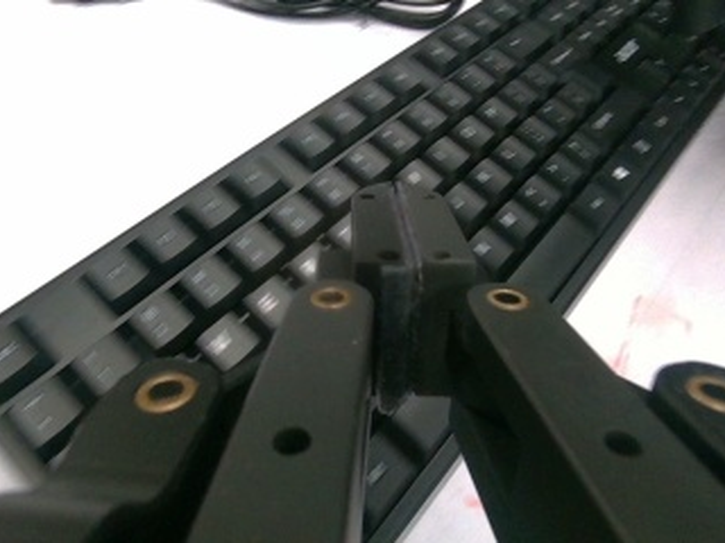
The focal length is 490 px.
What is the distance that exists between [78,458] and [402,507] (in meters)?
0.106

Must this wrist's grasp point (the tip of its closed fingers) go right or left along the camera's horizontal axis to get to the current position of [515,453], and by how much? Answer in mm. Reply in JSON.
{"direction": "right", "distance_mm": 17}

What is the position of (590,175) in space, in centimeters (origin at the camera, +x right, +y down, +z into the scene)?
(9.8, -4.2, 21.3)

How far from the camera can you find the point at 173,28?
0.243m

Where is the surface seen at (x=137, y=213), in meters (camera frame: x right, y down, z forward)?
(-0.086, -0.022, 0.186)

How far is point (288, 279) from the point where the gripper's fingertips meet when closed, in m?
0.061

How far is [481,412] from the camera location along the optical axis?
7.6 centimetres

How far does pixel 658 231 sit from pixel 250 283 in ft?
0.605

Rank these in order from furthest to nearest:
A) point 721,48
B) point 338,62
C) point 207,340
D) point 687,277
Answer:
point 721,48
point 338,62
point 687,277
point 207,340

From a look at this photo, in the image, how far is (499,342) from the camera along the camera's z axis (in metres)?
0.068

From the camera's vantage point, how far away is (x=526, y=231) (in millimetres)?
187

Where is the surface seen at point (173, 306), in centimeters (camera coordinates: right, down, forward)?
(-5.8, 1.1, 14.9)

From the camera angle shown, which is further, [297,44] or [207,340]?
[297,44]

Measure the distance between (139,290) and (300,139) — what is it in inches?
3.24

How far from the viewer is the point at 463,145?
0.670 feet

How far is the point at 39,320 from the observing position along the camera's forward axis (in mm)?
143

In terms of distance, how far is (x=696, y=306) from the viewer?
206mm

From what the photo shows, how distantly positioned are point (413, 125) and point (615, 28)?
151 mm

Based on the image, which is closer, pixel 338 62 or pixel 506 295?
pixel 506 295

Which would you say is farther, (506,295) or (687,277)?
(687,277)

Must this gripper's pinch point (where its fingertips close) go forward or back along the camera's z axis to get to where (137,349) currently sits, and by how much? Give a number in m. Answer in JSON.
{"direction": "forward", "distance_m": 0.036}

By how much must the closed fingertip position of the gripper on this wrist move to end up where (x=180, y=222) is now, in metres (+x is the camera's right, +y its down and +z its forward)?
(-0.065, -0.012, 0.057)

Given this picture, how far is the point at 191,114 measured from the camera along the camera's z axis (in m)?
0.215

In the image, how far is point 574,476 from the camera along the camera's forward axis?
5.0 cm

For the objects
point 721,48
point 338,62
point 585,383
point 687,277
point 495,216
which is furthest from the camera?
point 721,48

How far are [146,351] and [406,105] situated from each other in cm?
14.5

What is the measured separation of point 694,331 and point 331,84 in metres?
0.194
